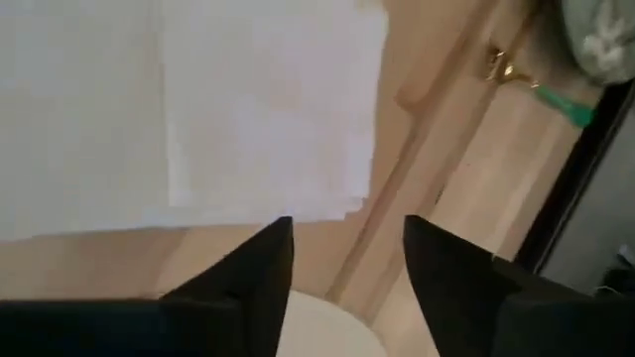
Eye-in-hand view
Am I right that point x=360, y=139 is closer to the camera than point x=48, y=74, or not?

No.

Is it the case that point x=499, y=85 lies farther from the camera than point x=155, y=287?

Yes.

Say whether point x=123, y=202 is located less than 9 centimeters from the camera that shot this.

No.

From point x=499, y=85, how far is point x=380, y=183, in cm? Roughly is fine.

14

What's the depth of point x=380, y=183 in this frame, in cm? Roughly is fine.

24

